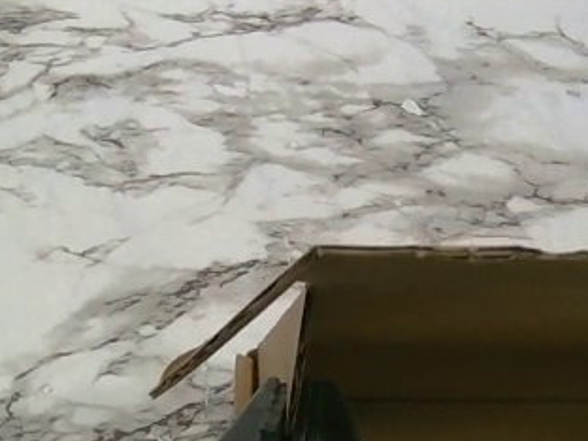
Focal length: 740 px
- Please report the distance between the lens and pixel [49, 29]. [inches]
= 14.6
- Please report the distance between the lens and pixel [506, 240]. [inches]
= 12.3
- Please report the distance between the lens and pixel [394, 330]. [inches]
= 7.3
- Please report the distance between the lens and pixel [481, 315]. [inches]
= 7.1
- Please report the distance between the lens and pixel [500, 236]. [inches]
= 12.3
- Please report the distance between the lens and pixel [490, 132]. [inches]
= 14.0
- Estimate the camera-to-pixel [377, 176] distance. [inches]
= 12.9
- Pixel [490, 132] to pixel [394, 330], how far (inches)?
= 7.7
